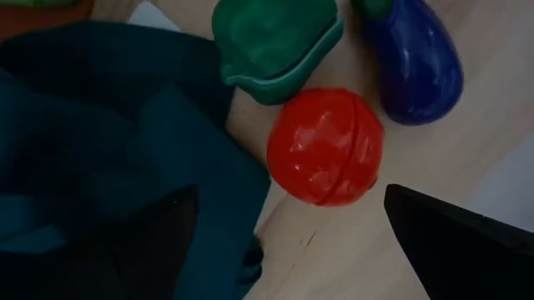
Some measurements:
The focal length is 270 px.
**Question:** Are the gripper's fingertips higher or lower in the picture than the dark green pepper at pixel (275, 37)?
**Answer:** lower

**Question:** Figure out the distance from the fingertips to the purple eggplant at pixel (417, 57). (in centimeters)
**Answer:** 7.8 centimeters

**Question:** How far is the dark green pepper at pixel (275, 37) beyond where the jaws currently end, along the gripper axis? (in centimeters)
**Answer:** 1.3 centimeters

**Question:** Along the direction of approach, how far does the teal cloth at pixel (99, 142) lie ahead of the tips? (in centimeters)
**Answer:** 2.9 centimeters

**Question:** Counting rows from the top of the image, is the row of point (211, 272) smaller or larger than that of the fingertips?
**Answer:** larger

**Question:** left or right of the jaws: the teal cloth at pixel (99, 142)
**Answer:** left

